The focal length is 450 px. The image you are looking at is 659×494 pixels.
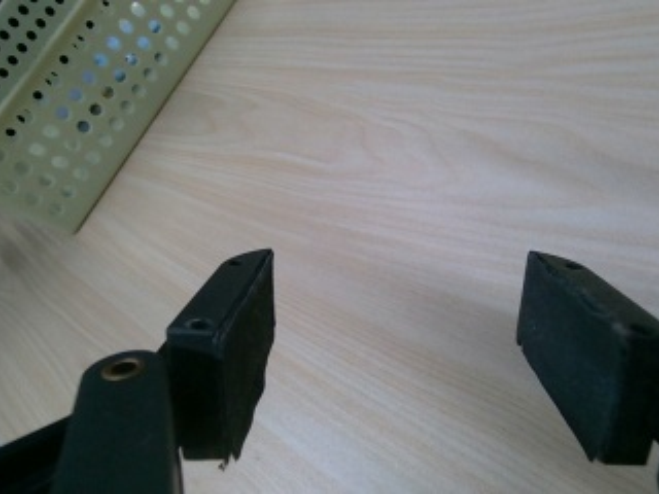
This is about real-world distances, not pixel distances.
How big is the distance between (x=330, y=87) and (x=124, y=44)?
0.166 meters

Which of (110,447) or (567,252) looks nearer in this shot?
(110,447)

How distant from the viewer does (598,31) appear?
178 mm

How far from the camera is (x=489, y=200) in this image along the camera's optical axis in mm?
174

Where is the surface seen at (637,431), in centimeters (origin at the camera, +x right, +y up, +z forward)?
(4.8, -2.9, 6.7)

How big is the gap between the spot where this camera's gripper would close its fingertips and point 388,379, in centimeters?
6.9

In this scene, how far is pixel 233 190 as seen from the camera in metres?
0.264

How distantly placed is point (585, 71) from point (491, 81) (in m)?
0.039

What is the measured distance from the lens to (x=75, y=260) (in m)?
0.328

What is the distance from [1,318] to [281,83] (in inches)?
10.86

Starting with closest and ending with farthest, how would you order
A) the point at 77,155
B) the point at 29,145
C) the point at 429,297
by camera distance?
the point at 429,297, the point at 29,145, the point at 77,155

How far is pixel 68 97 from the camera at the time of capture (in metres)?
0.309

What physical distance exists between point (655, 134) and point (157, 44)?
1.067 feet

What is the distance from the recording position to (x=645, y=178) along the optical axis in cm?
14.5

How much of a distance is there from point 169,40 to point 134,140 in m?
0.081

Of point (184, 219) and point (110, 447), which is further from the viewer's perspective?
point (184, 219)

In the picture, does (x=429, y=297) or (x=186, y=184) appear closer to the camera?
(x=429, y=297)

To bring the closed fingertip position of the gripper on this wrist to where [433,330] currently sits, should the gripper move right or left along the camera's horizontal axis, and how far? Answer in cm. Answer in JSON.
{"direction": "right", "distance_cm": 2.4}

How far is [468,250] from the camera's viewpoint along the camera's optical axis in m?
0.170

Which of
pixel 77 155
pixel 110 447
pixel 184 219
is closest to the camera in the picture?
pixel 110 447

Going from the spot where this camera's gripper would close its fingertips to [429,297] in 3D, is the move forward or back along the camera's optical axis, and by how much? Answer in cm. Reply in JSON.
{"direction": "forward", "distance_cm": 5.9}

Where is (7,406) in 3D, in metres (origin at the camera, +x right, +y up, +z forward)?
(-0.203, -0.101, 0.293)

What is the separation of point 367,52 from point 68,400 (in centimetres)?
26.2

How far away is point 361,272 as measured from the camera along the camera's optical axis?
192 mm

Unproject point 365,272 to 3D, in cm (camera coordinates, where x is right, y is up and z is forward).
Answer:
(1.6, -1.1, 19.1)

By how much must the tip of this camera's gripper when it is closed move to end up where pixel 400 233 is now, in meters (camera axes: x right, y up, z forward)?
(0.016, 0.012, 0.078)

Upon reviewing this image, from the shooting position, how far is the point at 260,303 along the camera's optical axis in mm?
89
